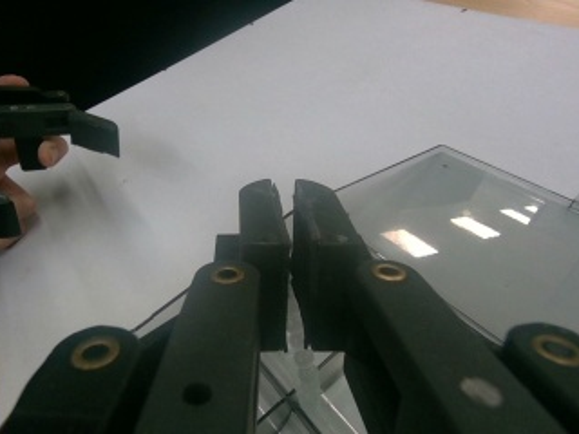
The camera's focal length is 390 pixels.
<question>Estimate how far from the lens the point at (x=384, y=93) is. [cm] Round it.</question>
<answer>around 33 centimeters</answer>
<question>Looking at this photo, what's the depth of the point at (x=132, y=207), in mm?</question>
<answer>around 289 millimeters</answer>
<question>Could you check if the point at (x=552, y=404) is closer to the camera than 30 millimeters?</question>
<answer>no</answer>
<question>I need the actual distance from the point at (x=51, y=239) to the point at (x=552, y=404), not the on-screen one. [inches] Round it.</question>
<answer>around 12 inches</answer>
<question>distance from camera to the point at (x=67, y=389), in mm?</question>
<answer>around 47 millimeters</answer>
